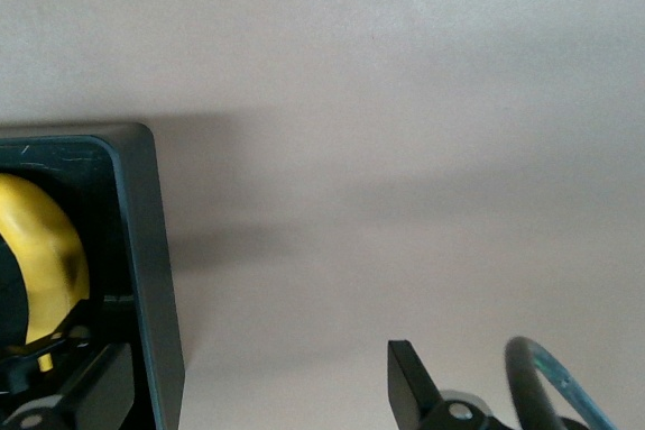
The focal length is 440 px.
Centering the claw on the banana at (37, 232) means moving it 14.6 centimeters left and 2.0 centimeters up.
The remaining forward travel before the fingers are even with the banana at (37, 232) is 11.2 centimeters.
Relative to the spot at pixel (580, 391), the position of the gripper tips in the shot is higher.
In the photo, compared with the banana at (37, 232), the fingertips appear lower.
